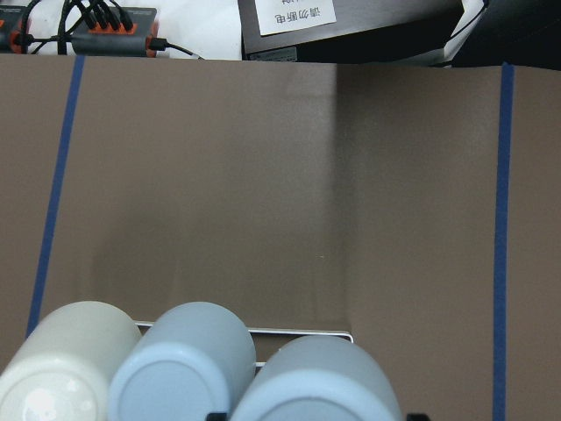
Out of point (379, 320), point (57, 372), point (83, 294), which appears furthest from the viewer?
point (83, 294)

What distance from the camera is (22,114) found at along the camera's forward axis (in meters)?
0.394

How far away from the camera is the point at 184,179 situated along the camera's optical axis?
0.371 meters

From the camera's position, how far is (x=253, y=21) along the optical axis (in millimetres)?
424

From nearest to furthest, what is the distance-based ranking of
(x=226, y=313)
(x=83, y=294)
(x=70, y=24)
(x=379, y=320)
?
(x=226, y=313) < (x=379, y=320) < (x=83, y=294) < (x=70, y=24)

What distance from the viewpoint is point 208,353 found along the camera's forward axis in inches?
7.64

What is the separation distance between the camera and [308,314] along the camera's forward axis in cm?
34.3

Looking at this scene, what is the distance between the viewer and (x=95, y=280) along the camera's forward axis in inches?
14.30

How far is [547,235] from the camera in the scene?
337 millimetres

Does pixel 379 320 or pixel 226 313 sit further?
pixel 379 320

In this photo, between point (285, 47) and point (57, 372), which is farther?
point (285, 47)

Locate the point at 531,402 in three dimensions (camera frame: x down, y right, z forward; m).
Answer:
(0.153, 0.198, 0.318)

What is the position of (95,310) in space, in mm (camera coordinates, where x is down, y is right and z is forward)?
(65, -119, 260)

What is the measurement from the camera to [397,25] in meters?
0.413

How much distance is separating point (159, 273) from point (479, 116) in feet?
1.034

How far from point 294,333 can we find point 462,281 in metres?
0.146

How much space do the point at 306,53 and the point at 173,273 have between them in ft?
0.871

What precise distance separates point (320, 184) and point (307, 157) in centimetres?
2.8

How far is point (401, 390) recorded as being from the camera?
0.328 meters

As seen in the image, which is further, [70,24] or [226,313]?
[70,24]

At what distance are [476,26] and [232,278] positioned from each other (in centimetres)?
36.7

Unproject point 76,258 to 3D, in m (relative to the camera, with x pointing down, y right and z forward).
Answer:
(0.045, -0.186, 0.368)

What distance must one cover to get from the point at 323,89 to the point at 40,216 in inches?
11.30
